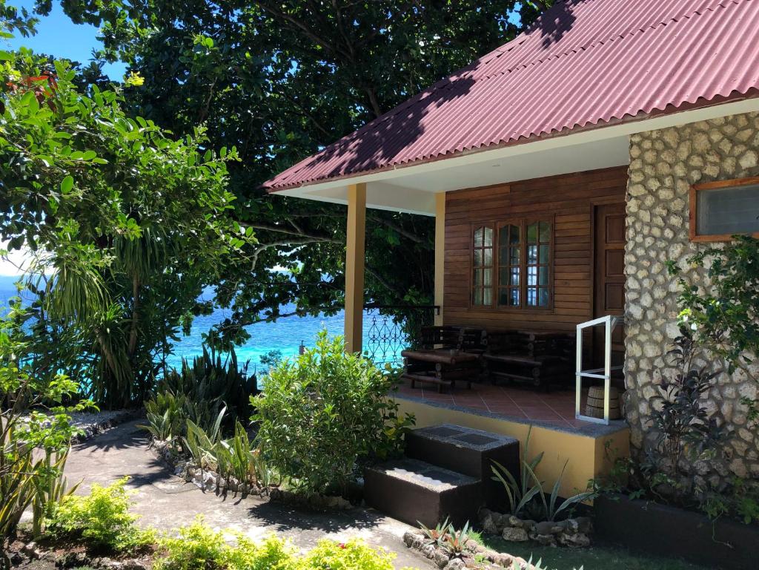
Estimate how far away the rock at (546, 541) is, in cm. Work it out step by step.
Endpoints: (533, 538), (556, 541)
True size ≈ 19.2 cm
Apparent size = √((556 - 533)² + (541 - 538)²) = 23 px
Focal length ≈ 610 px
Distance = focal length · true size / apparent size = 610 · 19.2 / 23 = 509.2 cm
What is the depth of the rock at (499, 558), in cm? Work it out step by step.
Endpoints: (486, 555), (512, 563)
True size ≈ 20.0 cm
Apparent size = √((512 - 486)² + (563 - 555)²) = 27 px
Distance = focal length · true size / apparent size = 610 · 20.0 / 27 = 451.9 cm
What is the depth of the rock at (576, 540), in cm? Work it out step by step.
Endpoints: (557, 539), (590, 540)
True size ≈ 27.7 cm
Apparent size = √((590 - 557)² + (540 - 539)²) = 33 px
Distance = focal length · true size / apparent size = 610 · 27.7 / 33 = 512.0 cm
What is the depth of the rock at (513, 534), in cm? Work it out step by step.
Endpoints: (501, 534), (528, 535)
True size ≈ 22.5 cm
Apparent size = √((528 - 501)² + (535 - 534)²) = 27 px
Distance = focal length · true size / apparent size = 610 · 22.5 / 27 = 508.3 cm
